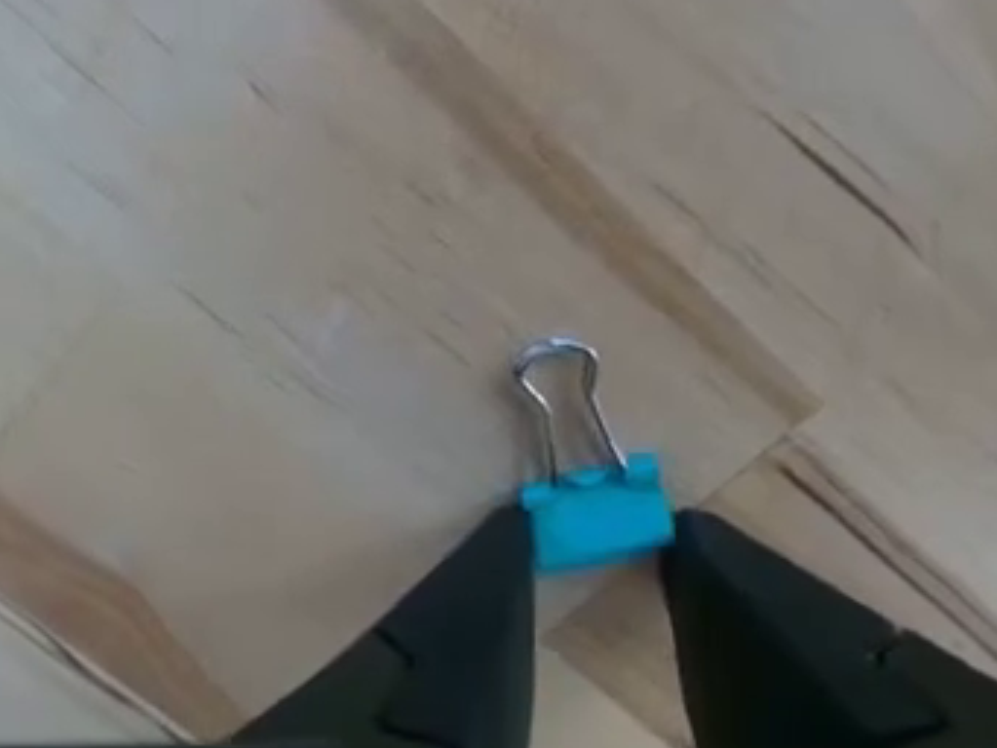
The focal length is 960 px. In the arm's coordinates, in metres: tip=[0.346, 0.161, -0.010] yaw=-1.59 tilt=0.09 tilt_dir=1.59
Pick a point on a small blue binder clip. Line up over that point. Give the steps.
Small blue binder clip: at (597, 512)
Spot straight below the gripper: (623, 548)
Gap right in the image ≈ -0.003 m
Gap up in the image ≈ 0.008 m
Image right, in the arm's axes = (cos(yaw), sin(yaw)) = (cos(-1.59), sin(-1.59)) = (-0.019, -1.000)
Image up, in the arm's axes = (-sin(yaw), cos(yaw)) = (1.000, -0.019)
Move = gap right · image right + gap up · image up = -0.003 · (-0.019, -1.000) + 0.008 · (1.000, -0.019) = (0.008, 0.003) m
New position = tip + move = (0.346, 0.161) + (0.008, 0.003) = (0.354, 0.164) m
Distance to move = √(0.008² + 0.003²) = 0.009 m
Lined up before moving (within 0.02 m)? 0.009 < 0.02, so yes
